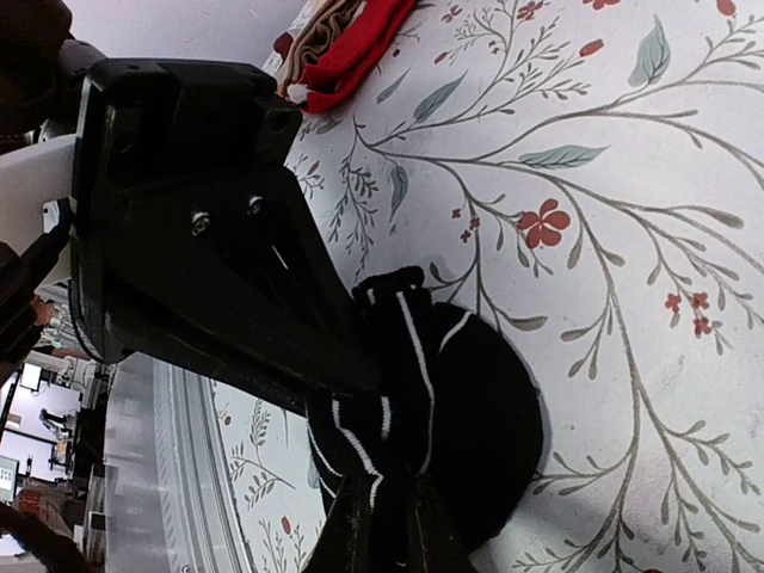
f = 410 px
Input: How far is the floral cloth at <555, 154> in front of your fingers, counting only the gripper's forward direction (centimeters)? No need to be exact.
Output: about 5 cm
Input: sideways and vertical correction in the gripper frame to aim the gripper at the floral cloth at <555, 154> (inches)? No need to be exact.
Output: 2 in right and 3 in up
